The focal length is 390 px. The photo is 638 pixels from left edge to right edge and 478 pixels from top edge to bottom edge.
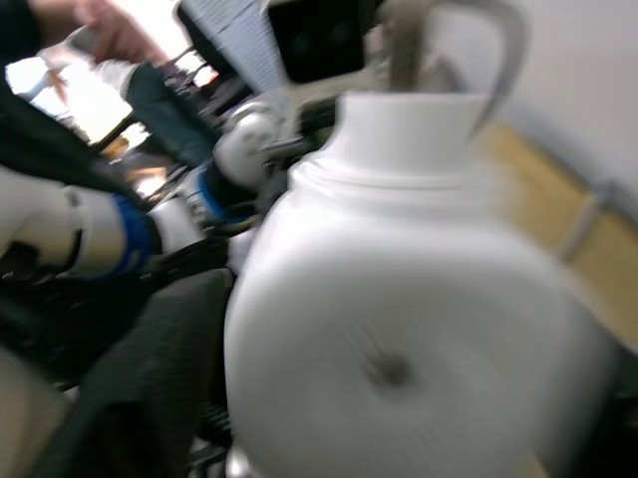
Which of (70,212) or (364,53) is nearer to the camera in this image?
(364,53)

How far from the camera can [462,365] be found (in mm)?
67

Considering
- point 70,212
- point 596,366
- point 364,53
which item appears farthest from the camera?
point 70,212

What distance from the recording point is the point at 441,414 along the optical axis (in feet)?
0.223

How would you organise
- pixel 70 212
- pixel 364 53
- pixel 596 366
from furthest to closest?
pixel 70 212 > pixel 364 53 > pixel 596 366

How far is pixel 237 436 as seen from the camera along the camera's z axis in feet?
0.245

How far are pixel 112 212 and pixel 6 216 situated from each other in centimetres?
7.5

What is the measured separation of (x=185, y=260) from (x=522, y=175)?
362mm

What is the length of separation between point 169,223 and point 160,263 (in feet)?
0.122

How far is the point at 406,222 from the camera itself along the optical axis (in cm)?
6.6

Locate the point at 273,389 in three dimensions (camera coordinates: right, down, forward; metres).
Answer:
(-0.008, 0.027, 0.069)

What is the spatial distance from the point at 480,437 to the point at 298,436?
32 millimetres

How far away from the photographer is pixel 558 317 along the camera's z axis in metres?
0.067

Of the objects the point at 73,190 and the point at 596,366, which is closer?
the point at 596,366

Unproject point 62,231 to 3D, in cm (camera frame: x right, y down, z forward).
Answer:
(-18.2, -0.4, 27.2)

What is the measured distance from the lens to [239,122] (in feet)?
0.983

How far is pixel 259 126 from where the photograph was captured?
0.946ft

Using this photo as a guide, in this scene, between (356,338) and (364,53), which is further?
(364,53)

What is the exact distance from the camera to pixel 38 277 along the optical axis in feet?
0.889

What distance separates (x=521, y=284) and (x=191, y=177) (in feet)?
1.086

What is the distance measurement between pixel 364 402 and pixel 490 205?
1.64 inches

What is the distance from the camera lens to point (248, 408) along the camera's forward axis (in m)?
0.071

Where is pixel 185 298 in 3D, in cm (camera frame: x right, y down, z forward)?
(-2.8, 1.3, 8.0)
